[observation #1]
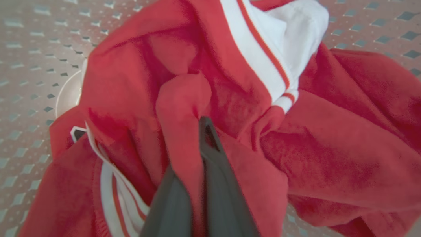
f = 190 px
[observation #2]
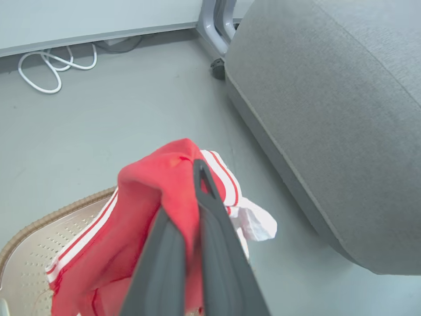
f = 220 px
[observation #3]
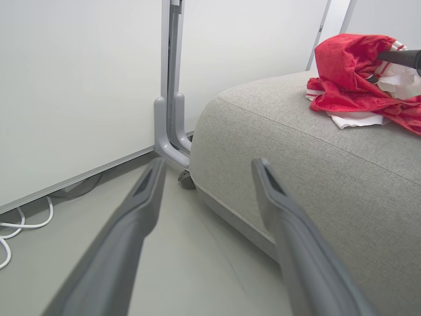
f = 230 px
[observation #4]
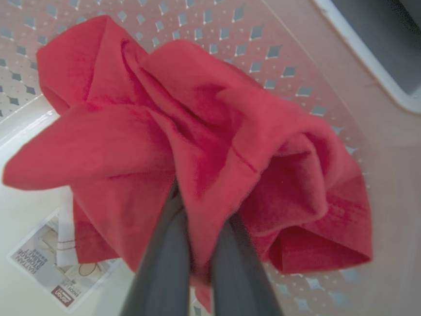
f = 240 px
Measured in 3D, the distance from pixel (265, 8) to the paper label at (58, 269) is 21.4 centimetres.
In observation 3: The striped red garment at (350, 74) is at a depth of 34.4 centimetres.
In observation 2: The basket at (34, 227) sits 24.9 centimetres from the camera.
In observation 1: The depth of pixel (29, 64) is 9.7 centimetres.
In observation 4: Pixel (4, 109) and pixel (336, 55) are 19.5 centimetres apart.
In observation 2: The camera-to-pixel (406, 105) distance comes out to 27.6 centimetres.
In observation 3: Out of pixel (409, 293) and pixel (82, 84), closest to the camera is pixel (409, 293).
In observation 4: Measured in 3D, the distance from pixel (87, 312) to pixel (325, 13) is 23.8 centimetres.
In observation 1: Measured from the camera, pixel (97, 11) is 9.1 centimetres away.
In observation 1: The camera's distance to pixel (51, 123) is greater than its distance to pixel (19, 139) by 2.3 centimetres.
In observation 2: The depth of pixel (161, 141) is 53.3 centimetres.
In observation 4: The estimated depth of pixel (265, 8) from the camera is 9.7 centimetres.
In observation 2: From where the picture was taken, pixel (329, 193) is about 38.5 centimetres away.
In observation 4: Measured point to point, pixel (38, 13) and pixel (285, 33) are 12.4 centimetres apart.
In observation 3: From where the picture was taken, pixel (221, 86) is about 89.1 centimetres away.
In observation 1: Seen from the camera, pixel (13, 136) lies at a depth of 11.4 centimetres.
